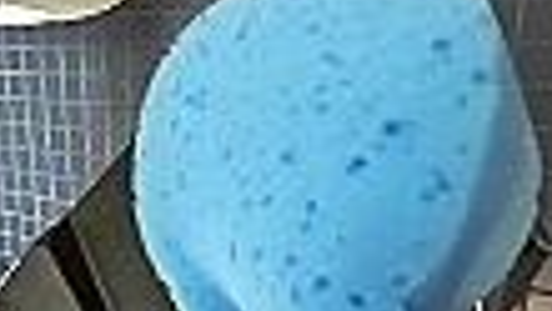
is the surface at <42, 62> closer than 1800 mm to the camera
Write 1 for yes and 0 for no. 1
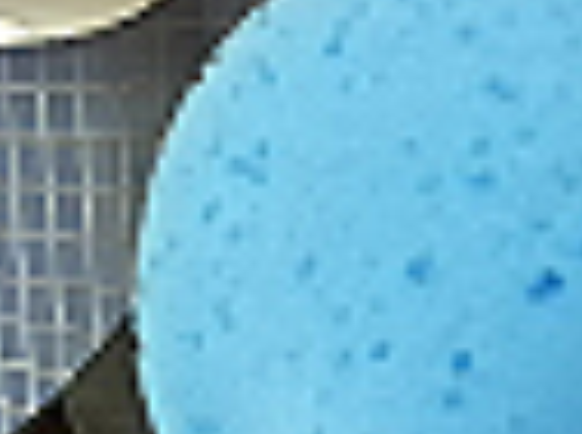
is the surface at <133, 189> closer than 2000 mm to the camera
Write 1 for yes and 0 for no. 1
